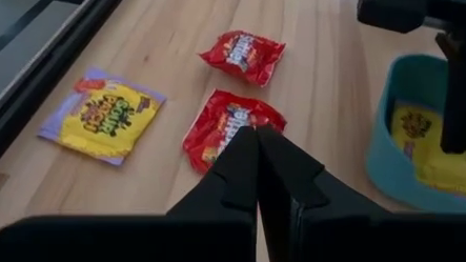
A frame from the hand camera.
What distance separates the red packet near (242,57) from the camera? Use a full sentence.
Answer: The distance between the lens and the red packet near (242,57) is 0.307 m.
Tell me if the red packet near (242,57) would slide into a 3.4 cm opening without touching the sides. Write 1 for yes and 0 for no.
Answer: 0
